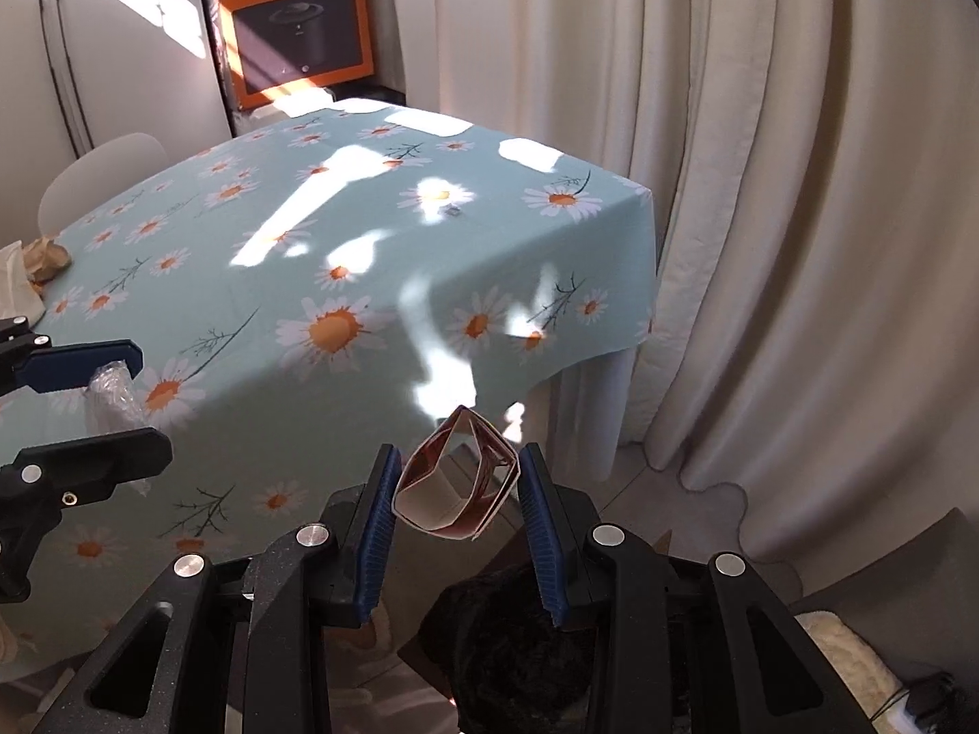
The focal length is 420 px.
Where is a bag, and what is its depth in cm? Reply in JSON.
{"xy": [530, 649], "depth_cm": 41.5}
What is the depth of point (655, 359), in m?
0.760
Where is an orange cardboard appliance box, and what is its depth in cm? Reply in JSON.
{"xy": [298, 27], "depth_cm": 85.1}
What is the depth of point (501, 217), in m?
0.287
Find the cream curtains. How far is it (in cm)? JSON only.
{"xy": [769, 205], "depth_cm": 43.1}
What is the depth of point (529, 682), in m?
0.381
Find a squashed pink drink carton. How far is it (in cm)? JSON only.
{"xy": [458, 488], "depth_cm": 10.3}
